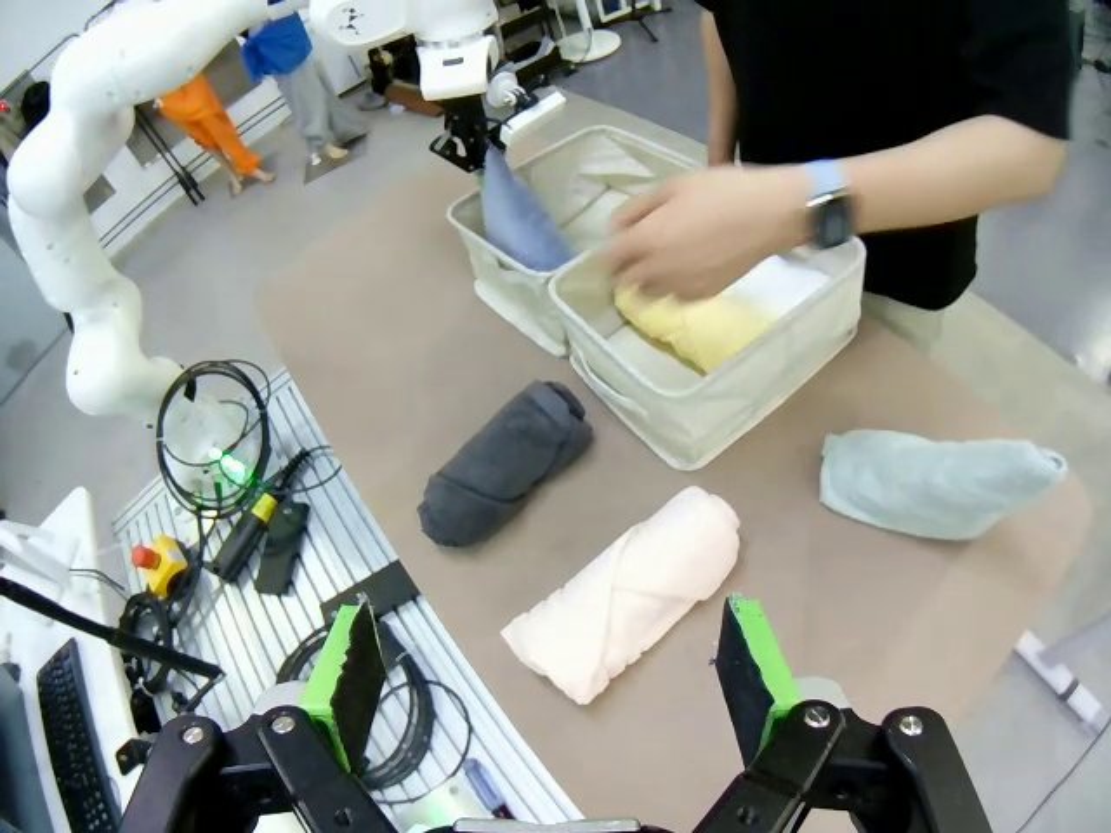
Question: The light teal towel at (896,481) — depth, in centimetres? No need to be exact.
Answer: 50

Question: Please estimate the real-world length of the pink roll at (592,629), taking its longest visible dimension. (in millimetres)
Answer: 220

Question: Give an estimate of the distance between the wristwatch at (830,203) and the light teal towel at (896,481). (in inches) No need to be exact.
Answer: 10

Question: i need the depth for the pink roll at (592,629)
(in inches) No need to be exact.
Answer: 20

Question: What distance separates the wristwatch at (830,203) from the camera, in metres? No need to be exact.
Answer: 0.41

